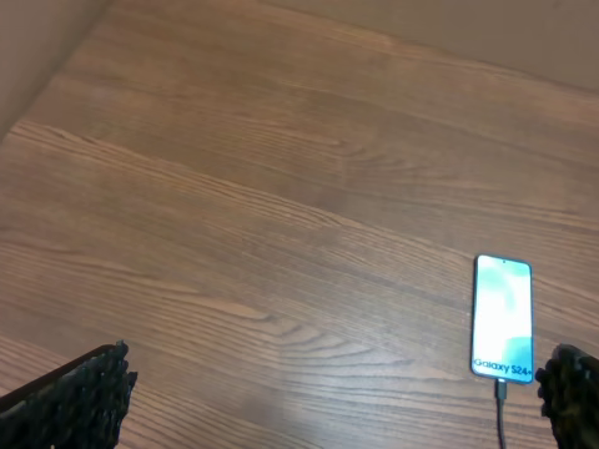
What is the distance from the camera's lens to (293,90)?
2.170 feet

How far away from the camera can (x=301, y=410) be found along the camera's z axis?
467 mm

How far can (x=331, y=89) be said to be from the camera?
2.180 feet

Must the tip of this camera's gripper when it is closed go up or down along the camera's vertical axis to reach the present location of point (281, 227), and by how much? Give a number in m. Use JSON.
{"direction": "up", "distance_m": 0.030}

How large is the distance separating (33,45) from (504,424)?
2.746 ft

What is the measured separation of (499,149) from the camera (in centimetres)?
62.2

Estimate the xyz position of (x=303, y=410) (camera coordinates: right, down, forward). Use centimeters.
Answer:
(0.6, 21.5, 46.7)

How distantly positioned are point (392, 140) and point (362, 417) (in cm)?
39.5

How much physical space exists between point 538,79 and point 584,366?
76.1 centimetres

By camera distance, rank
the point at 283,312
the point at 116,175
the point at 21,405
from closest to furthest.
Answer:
the point at 21,405 → the point at 283,312 → the point at 116,175

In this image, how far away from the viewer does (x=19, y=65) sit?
618 mm

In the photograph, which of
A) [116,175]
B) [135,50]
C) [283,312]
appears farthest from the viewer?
[135,50]

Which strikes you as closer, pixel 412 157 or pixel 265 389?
pixel 265 389

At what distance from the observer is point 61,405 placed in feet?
0.234

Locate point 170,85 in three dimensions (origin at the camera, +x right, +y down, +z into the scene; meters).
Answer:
(-0.206, -0.223, 0.661)

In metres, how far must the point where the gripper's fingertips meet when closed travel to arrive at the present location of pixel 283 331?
0.421

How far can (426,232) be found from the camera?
560 mm

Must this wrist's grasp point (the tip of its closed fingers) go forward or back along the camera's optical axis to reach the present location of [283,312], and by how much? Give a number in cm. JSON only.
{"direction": "forward", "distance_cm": 41.8}

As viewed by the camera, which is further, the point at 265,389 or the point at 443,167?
the point at 443,167

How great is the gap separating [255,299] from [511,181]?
41.8cm

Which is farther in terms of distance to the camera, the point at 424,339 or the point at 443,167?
the point at 443,167

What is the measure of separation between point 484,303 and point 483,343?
0.169 ft

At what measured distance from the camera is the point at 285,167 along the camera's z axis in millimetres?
600

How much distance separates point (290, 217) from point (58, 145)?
358 millimetres

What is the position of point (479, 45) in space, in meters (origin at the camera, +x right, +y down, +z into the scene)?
(0.313, -0.311, 0.683)

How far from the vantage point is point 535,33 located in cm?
63.2

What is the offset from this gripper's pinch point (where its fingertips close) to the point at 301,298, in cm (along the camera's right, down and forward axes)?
(-0.2, 6.1, 42.5)
